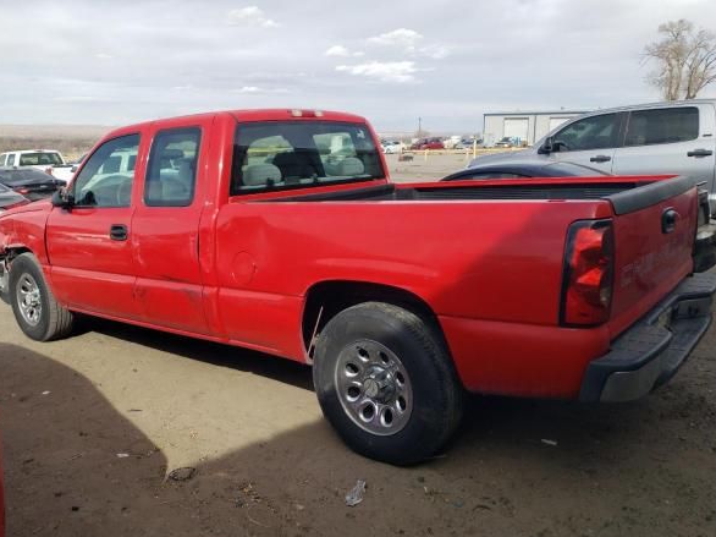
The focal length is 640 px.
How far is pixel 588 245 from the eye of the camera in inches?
102

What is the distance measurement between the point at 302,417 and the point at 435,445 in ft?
3.48

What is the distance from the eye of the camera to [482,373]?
116 inches

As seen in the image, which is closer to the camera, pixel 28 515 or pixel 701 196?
pixel 28 515

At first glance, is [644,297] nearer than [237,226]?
Yes

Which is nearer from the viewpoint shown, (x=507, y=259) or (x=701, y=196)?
(x=507, y=259)

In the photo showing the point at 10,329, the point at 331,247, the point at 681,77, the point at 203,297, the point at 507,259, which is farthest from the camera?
the point at 681,77

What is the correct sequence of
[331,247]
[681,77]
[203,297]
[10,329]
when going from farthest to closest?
1. [681,77]
2. [10,329]
3. [203,297]
4. [331,247]

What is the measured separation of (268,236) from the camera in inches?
141

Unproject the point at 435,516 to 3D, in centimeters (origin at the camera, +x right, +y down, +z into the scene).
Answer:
(35, 112, 290)

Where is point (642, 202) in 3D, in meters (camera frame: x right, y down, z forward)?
(1.29, -0.30, 2.94)

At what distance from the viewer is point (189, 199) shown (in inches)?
158

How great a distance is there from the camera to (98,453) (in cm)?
359

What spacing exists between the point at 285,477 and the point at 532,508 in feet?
3.98

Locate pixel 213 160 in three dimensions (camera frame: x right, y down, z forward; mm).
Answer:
(-894, -664, 3941)

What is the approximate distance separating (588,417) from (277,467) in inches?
73.5

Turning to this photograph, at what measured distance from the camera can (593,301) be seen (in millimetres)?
2633

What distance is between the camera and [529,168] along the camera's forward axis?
7.04 meters

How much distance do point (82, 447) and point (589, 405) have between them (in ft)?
10.0

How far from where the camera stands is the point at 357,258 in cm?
321

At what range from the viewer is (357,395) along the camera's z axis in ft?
11.3

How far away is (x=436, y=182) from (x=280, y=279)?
84.3 inches

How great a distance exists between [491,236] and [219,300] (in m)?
1.83
